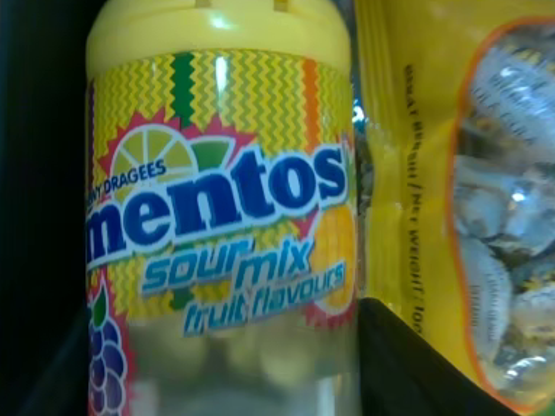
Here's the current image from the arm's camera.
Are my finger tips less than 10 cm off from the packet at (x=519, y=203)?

Yes

